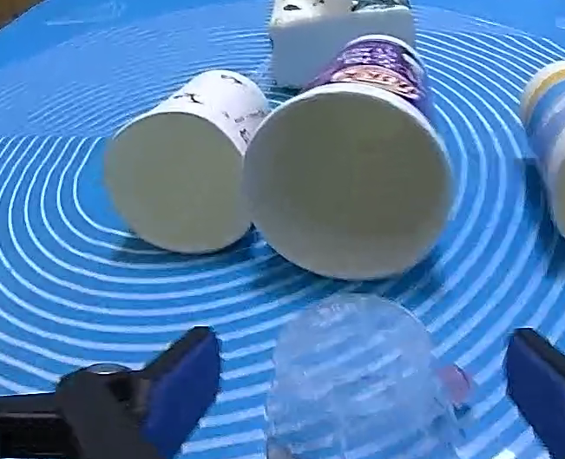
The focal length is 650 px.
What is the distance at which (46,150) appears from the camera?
0.378 metres

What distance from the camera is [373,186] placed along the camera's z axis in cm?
23.6

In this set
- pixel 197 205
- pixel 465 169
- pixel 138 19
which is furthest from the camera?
pixel 138 19

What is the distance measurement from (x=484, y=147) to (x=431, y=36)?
16.0cm

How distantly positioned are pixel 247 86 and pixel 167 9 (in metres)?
0.309

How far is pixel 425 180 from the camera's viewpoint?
22.9cm

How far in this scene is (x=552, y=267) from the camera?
0.249 m

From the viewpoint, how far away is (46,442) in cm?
8.7

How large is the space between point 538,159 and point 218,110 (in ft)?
0.450

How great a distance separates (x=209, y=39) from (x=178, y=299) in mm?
293

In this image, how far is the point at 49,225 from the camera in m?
0.320

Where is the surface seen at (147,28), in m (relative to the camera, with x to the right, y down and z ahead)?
(-0.122, -0.173, 0.540)

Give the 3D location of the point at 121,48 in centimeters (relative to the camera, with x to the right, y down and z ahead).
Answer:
(-13.6, -14.7, 51.1)

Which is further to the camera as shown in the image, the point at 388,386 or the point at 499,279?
the point at 499,279

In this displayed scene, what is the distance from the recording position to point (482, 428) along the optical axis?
19.6 cm

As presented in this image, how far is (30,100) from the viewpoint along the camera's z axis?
0.450m

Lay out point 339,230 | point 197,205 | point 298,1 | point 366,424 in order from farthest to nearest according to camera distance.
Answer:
point 298,1 > point 197,205 > point 339,230 > point 366,424

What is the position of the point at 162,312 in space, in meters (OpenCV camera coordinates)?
(-0.049, 0.034, 0.260)

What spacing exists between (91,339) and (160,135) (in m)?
0.086

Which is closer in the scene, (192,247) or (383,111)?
(383,111)

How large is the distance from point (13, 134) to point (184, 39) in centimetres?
16.8

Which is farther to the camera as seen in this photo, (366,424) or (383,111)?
(383,111)

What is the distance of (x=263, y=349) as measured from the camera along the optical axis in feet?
0.781
